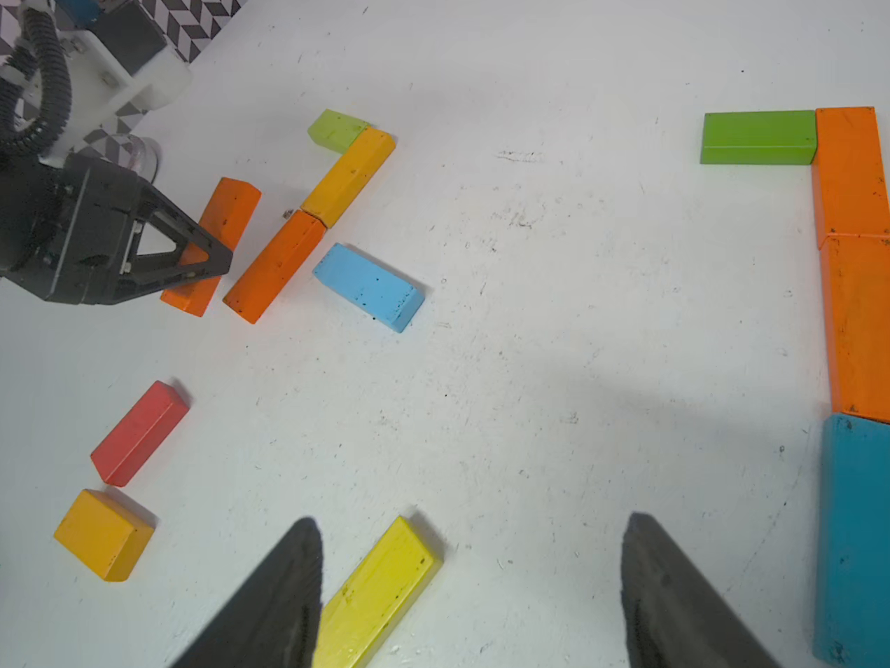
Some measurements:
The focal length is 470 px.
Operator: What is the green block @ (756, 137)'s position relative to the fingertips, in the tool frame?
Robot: Right by 18.2 centimetres, then up by 3.0 centimetres, then forward by 22.5 centimetres
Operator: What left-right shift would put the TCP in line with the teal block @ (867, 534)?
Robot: Right by 15.7 centimetres
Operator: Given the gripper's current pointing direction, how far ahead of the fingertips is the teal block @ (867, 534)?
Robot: 5.8 centimetres
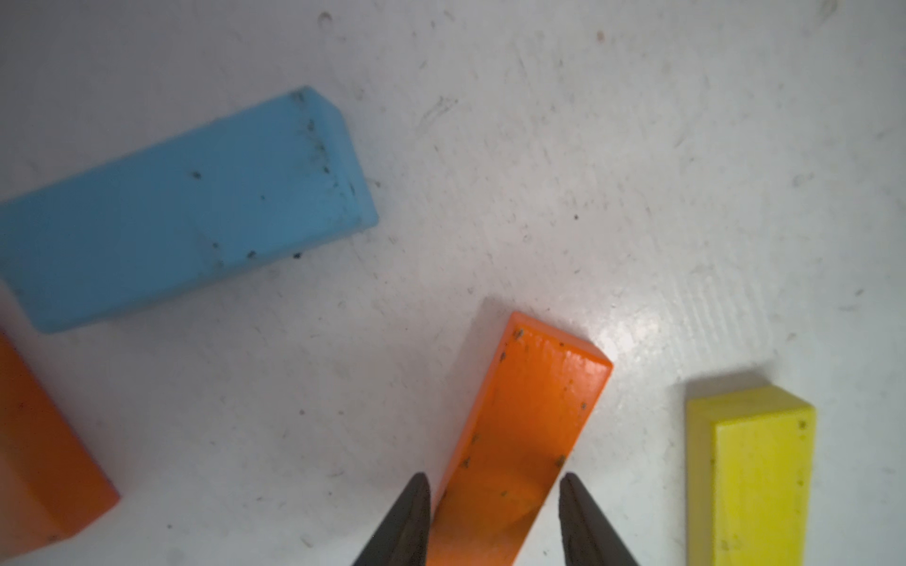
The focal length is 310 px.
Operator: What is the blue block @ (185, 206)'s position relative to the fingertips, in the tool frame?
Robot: Left by 6.9 centimetres, then up by 7.3 centimetres, then forward by 1.3 centimetres
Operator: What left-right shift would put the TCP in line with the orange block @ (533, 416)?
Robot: Right by 1.4 centimetres
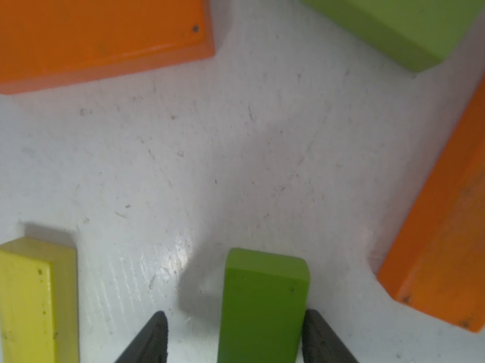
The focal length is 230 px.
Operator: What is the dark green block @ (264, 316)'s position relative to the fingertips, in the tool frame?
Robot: Right by 1.2 centimetres, then up by 1.3 centimetres, then back by 0.7 centimetres
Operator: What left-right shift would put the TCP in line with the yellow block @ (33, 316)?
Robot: Left by 8.4 centimetres
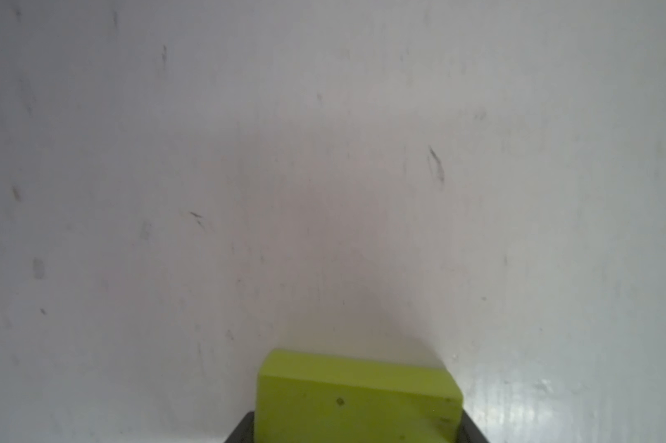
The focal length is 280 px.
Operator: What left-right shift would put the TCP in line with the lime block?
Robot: Right by 0.5 centimetres
